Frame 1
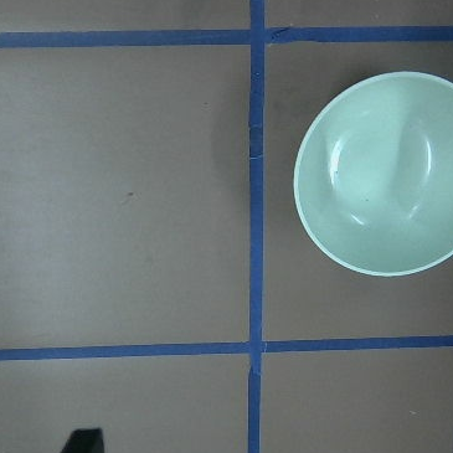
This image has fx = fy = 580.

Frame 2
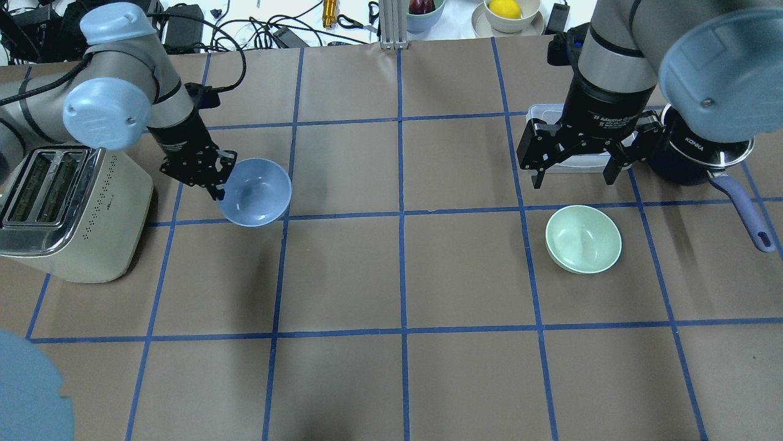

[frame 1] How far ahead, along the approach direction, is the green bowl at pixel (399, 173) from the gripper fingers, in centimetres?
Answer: I'd say 27.6 cm.
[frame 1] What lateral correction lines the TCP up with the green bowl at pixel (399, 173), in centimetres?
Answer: 10.9 cm right, approximately.
